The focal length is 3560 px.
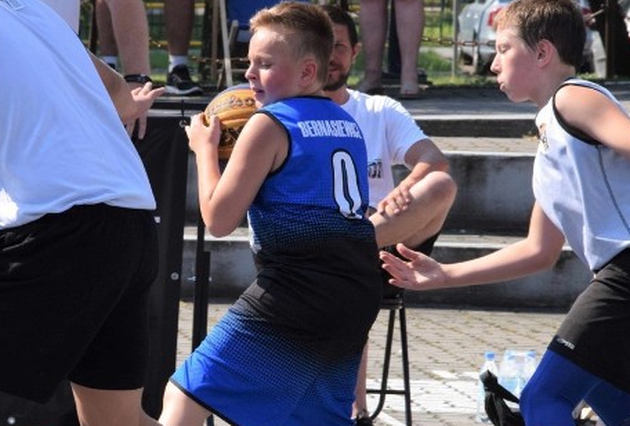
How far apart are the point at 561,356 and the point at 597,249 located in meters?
0.33

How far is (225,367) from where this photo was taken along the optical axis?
995cm

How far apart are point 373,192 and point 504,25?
3558 mm

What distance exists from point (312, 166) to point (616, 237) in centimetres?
95

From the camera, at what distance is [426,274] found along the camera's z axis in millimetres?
10320

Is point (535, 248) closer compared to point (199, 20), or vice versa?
point (535, 248)

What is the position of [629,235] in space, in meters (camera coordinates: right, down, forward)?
(0.89, 0.06, 10.14)

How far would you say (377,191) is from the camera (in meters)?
13.9

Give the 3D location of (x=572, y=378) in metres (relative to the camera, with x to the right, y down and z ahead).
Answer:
(0.73, 0.47, 10.10)

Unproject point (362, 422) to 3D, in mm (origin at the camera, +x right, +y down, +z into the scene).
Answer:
(189, 830, 14122)

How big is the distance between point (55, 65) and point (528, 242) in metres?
2.70

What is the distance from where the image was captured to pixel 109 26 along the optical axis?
2398 centimetres

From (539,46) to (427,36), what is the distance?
59.3 m

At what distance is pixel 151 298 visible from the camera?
1302 cm

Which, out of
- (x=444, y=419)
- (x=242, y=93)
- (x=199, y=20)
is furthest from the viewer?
(x=199, y=20)

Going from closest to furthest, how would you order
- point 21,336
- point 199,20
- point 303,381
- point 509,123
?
point 21,336 < point 303,381 < point 509,123 < point 199,20

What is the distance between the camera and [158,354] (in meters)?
13.0

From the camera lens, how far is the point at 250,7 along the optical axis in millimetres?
29177

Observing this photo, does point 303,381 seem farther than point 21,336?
Yes

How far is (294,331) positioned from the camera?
987cm

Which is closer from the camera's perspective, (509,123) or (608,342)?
(608,342)

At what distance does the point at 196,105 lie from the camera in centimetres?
2213

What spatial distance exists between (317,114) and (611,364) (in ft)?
3.63
